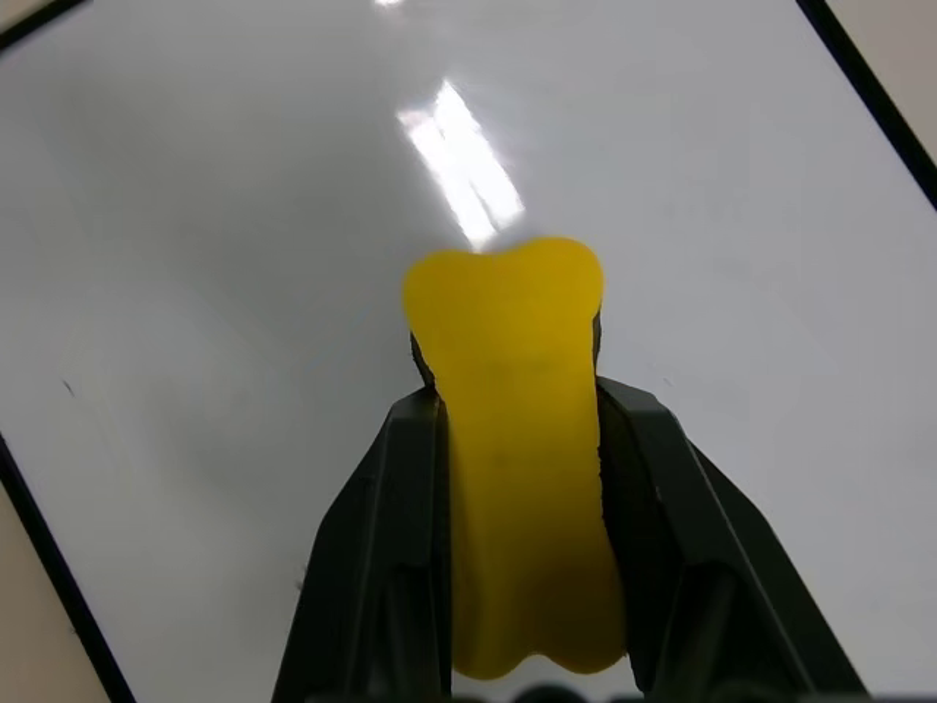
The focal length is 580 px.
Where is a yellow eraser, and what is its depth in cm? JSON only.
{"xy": [499, 321], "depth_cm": 8.8}
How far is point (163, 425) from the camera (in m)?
0.119
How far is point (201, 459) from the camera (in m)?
0.117
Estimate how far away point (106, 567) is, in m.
0.117
